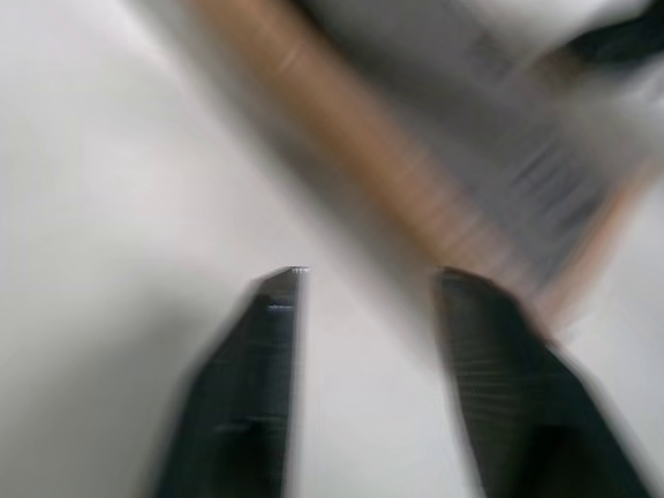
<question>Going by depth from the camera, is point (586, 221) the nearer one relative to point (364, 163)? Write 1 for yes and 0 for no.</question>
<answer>0</answer>
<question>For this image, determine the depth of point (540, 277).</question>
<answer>169 mm</answer>
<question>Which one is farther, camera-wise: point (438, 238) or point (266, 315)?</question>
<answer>point (438, 238)</answer>
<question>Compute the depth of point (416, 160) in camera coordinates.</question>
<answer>161 mm</answer>
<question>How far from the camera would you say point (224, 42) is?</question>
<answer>166 mm</answer>
